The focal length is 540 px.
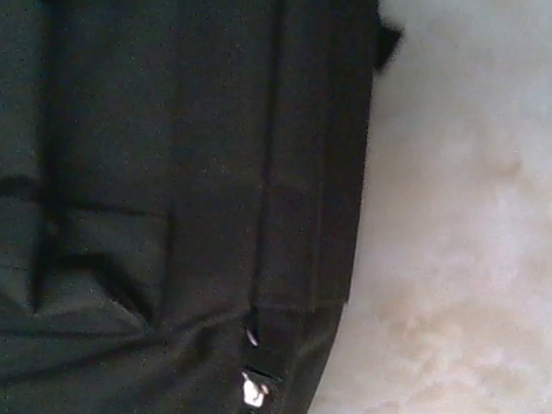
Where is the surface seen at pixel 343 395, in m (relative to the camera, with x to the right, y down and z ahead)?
(0.034, 0.095, 0.263)

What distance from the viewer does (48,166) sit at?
0.731 ft

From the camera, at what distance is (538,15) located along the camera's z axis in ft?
0.828

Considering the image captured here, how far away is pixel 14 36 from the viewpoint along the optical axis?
22.3 cm

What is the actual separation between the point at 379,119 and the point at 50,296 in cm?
17.4

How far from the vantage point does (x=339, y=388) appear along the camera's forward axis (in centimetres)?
26.5

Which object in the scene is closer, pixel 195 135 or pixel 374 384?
pixel 195 135

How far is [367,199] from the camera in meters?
0.275

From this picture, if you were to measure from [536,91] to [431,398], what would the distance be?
0.152 metres

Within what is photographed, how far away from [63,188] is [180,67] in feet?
0.218

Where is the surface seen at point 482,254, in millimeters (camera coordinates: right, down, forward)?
(97, 22, 245)

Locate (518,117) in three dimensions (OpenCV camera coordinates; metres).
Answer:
(0.114, -0.042, 0.249)

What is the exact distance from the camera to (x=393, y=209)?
0.879ft

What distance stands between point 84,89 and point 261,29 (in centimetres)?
7.5

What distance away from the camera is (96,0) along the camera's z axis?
0.223 metres

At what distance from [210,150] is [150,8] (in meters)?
0.062

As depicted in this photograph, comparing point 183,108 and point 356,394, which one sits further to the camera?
point 356,394

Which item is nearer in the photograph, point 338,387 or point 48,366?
point 48,366

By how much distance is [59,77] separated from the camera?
0.223 metres

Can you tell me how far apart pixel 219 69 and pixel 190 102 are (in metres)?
0.017

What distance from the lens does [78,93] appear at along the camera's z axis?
22.7 centimetres
